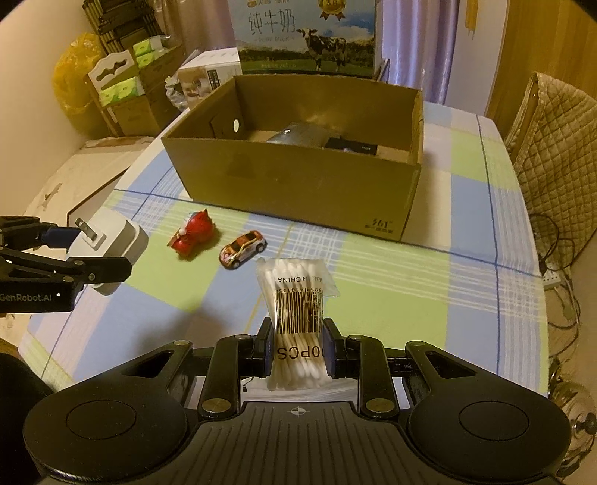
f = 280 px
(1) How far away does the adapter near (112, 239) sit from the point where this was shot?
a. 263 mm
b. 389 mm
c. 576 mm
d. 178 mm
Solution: d
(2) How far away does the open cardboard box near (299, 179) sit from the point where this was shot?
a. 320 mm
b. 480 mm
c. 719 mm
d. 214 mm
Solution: a
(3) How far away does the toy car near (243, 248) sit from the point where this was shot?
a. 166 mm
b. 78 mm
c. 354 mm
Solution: c
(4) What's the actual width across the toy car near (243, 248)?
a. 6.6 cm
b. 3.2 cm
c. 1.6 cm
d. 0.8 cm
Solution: b
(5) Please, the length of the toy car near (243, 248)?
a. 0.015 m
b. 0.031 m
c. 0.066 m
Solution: c
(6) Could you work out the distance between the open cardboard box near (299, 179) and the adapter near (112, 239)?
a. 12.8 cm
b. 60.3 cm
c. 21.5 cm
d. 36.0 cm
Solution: c
